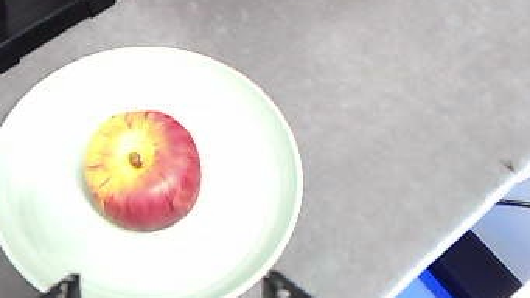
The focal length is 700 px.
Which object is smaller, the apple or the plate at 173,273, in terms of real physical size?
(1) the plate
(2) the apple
(2)
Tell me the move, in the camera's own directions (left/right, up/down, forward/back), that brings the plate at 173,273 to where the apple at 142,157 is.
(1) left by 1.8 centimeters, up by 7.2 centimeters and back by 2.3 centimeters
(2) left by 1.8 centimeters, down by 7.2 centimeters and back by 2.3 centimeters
(1)
